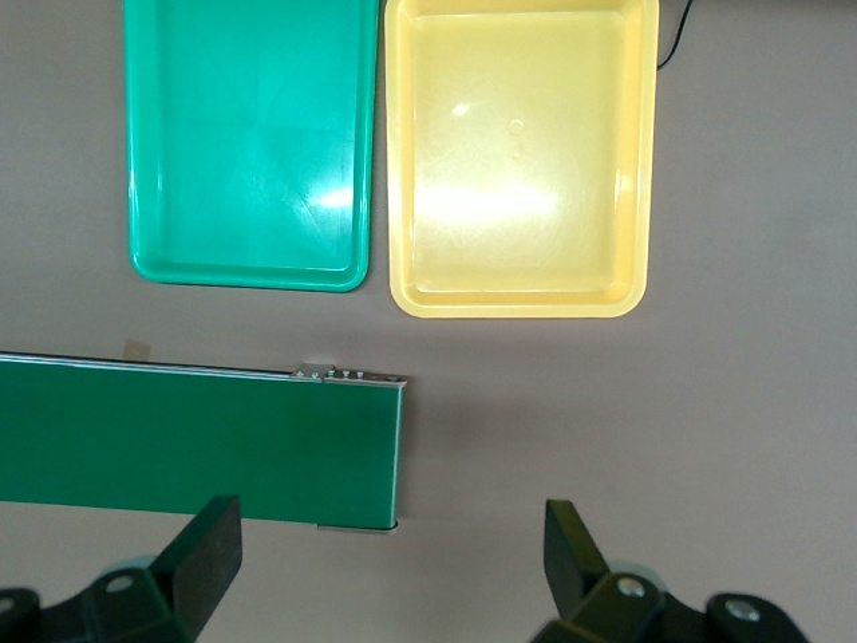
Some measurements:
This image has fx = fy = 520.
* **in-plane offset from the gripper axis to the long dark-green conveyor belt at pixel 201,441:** 22 centimetres to the left; 10 centimetres down.
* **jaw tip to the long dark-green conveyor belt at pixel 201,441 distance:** 43 centimetres.
